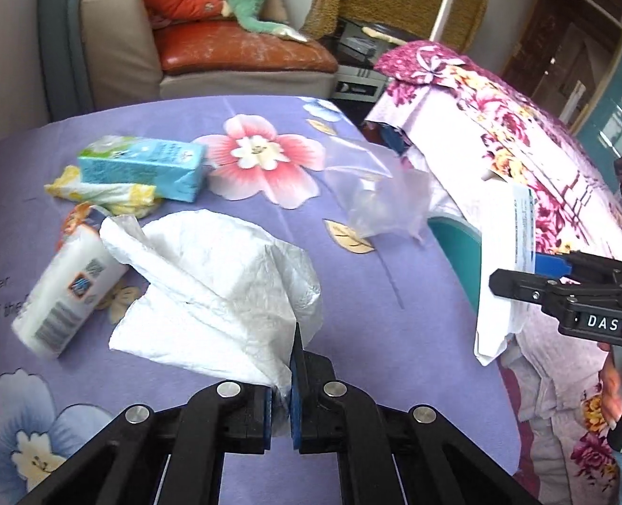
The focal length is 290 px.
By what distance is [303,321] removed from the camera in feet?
0.408

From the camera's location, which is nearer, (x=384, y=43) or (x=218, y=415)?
(x=218, y=415)

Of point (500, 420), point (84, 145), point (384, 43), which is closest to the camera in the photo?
point (500, 420)

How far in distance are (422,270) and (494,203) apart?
126 mm

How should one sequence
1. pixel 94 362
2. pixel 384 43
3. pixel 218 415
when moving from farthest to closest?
pixel 384 43 > pixel 94 362 > pixel 218 415

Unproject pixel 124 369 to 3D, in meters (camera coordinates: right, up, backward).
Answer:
(-0.127, -0.081, -0.159)

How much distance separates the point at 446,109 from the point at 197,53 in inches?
28.60

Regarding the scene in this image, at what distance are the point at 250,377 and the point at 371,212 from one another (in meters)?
0.194

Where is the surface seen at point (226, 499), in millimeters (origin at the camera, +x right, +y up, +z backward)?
(-49, -159, -131)

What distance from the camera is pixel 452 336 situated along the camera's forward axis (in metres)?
0.249

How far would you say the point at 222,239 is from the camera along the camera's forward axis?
0.117m

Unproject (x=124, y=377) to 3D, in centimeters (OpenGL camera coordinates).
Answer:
(-12.6, -8.6, -15.6)

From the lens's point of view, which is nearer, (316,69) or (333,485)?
(333,485)

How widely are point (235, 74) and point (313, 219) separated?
2.586 feet

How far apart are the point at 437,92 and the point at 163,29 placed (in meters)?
1.013

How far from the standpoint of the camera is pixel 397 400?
202 millimetres

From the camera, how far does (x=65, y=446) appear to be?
10.8cm

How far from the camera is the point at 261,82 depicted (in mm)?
861

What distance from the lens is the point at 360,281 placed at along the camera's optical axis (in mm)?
255

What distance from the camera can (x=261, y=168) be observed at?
305 mm

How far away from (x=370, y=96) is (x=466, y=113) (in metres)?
1.028

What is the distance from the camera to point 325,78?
0.957m

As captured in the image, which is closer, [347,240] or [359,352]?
[359,352]
